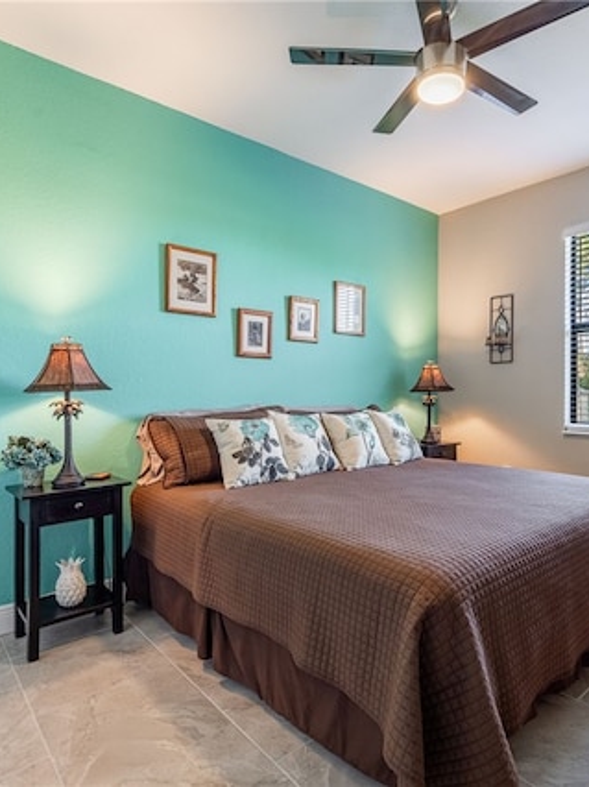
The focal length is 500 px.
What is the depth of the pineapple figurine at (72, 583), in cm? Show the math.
Edge pixels: (69, 557), (69, 608)
Physical span: about 23.3 cm
Span in pixels = 608 - 557 = 51 px
Depth = focal length * physical span / span in pixels = 500 * 23.3 / 51 = 228.4 cm
